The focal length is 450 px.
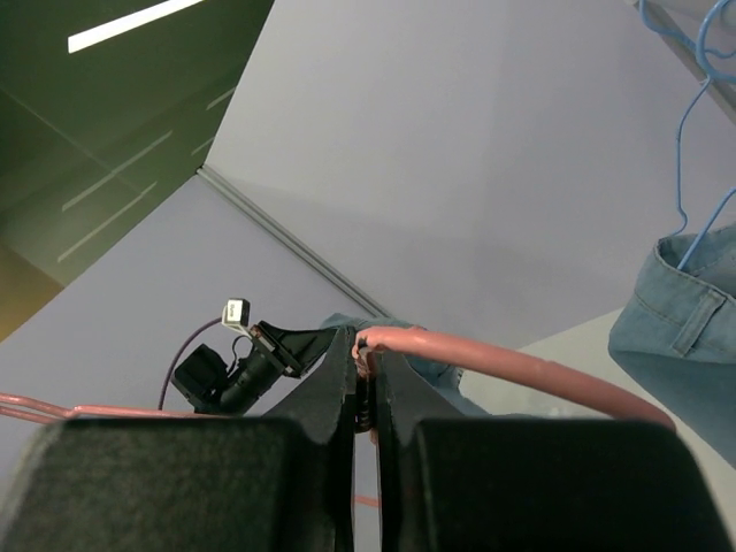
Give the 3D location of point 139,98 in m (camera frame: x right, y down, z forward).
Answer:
(-1.213, -0.952, 2.322)

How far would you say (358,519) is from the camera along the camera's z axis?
1027 millimetres

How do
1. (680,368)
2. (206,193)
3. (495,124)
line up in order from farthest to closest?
1. (206,193)
2. (495,124)
3. (680,368)

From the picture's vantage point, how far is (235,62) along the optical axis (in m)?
2.973

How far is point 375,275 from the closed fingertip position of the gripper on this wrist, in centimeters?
104.8

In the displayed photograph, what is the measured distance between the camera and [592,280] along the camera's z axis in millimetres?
945

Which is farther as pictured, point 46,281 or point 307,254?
point 46,281

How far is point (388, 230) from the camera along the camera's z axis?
107.2cm

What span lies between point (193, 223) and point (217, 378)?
0.572 meters

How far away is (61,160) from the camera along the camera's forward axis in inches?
79.96

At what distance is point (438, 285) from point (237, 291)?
19.53 inches

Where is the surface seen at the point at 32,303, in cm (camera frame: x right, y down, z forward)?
(-167.1, 10.8, 218.9)

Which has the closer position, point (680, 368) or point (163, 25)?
point (680, 368)

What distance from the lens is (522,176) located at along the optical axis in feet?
2.787

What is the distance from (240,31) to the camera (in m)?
2.879

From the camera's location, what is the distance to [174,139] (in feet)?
9.029

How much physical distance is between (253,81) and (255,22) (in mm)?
2488

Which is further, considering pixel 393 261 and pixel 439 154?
pixel 393 261

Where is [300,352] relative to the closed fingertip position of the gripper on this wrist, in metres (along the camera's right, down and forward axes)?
(-0.105, 0.087, 0.523)

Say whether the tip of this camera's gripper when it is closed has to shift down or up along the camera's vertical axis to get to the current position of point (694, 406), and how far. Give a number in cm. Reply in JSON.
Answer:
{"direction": "down", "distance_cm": 9.8}

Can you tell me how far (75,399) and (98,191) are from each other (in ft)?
6.130

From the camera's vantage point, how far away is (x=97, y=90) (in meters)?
2.047

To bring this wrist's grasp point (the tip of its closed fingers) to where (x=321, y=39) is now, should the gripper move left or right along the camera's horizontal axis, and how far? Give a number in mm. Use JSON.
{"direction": "left", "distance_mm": 92}

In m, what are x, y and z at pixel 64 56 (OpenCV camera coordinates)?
(-1.265, -0.921, 1.830)

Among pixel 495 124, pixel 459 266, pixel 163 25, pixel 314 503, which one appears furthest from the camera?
pixel 163 25

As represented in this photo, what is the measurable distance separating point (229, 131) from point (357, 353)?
3.392 feet

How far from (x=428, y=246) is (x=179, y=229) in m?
0.596
